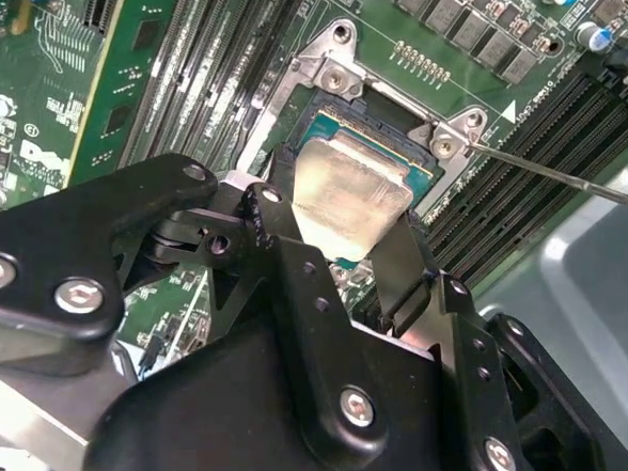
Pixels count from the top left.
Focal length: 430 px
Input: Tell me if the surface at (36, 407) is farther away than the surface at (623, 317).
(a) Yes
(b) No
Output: b
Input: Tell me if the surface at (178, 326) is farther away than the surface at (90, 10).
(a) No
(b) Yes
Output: b
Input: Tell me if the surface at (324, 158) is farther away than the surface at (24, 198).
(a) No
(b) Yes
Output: a
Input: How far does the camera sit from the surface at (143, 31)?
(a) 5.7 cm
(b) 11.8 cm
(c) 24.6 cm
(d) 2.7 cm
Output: b
